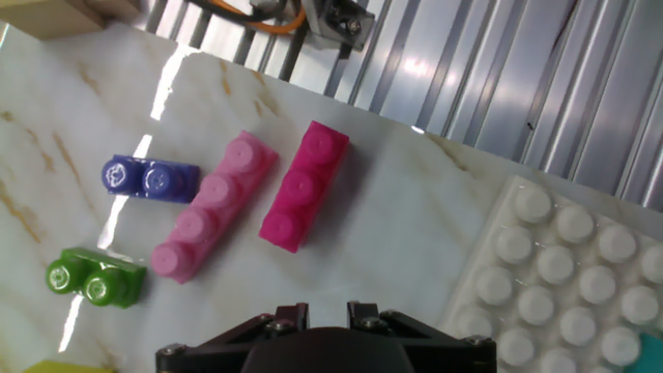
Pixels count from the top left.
The camera is separated from the magenta brick near (x=303, y=187) by 32.2 cm.
distance from the magenta brick near (x=303, y=187) to the spot at (x=121, y=354) is roughly 21.4 cm
The distance from the camera to the light pink brick near (x=215, y=207) is 35.4 cm.
The spot at (x=165, y=126) is at a depth of 38.8 cm.
